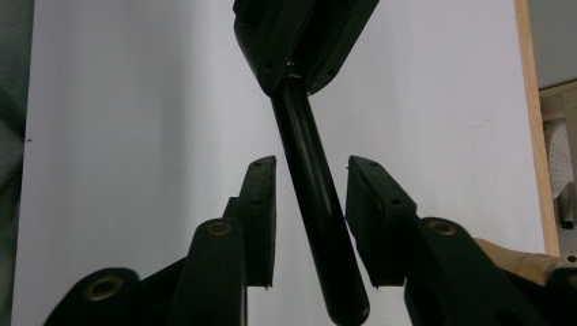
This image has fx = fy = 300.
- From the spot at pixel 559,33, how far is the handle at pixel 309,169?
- 158.4 centimetres
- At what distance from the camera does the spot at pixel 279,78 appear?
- 9.0 centimetres
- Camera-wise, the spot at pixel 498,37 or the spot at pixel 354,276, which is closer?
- the spot at pixel 354,276
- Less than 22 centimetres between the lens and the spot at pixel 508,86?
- nope
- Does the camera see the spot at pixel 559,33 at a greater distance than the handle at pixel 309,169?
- yep
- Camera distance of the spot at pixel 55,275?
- 13.9 centimetres
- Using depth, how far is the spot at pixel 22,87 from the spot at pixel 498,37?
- 47.4 centimetres
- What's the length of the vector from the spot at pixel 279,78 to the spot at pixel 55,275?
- 14.2 centimetres
